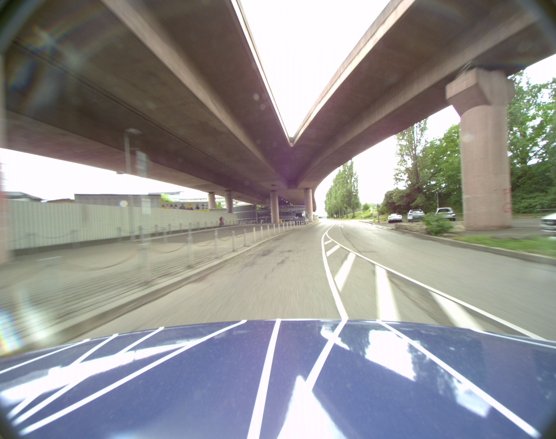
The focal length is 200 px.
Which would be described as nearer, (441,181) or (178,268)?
(178,268)

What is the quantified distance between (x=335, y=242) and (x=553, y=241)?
791 centimetres

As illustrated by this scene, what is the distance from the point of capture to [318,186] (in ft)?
220

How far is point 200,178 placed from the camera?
3629cm

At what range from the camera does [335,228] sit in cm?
2349

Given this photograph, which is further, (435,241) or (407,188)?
(407,188)

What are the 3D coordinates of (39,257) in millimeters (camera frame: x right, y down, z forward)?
(-9850, 1478, 8031)

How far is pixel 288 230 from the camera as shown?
65.4 feet

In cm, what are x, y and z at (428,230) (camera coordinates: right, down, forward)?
(935, 57, 1220)

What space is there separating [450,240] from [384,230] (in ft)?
27.6

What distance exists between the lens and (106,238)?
14487mm

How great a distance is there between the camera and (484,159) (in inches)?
452

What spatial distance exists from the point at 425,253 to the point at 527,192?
28.3 m

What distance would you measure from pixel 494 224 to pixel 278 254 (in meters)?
13.0

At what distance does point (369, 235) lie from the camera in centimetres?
1420

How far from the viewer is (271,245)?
12.3 metres

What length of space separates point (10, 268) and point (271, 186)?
142 feet

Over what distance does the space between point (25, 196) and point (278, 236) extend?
16.9 meters

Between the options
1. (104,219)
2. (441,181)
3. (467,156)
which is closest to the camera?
(467,156)

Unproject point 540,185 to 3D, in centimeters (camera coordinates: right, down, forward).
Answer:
(3017, -417, 2255)

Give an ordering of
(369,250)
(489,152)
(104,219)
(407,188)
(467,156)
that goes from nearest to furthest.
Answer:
(369,250)
(489,152)
(467,156)
(104,219)
(407,188)

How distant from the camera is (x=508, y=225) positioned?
1126cm

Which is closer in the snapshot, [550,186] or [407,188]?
[550,186]
